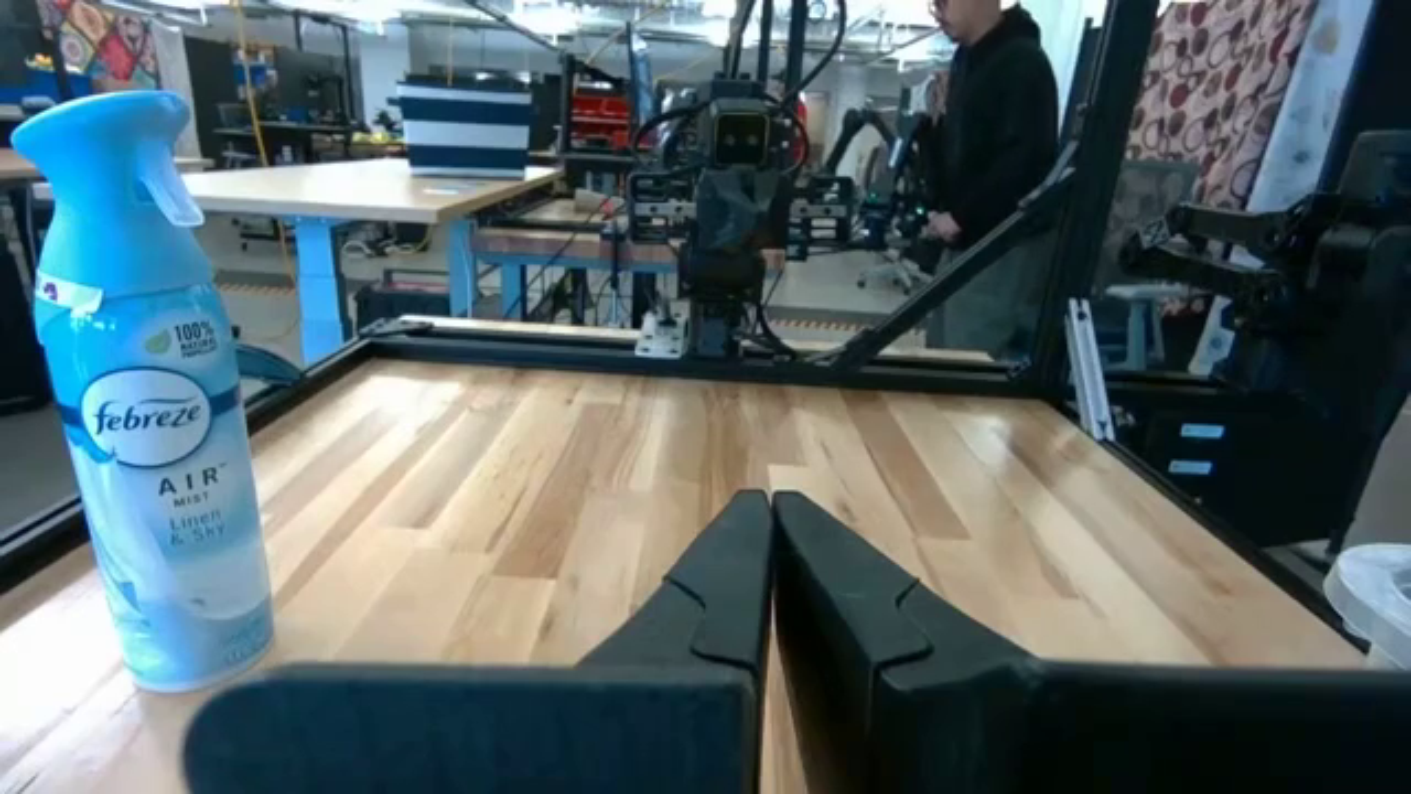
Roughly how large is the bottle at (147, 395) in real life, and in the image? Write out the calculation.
Real size ≈ 24.0 cm
Edge pixels: (88, 98), (205, 684)
Size in the image = √((205 − 88)² + (684 − 98)²) = 598 px
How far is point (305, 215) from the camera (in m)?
1.424
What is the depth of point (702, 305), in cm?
75.4
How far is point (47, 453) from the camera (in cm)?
236.9
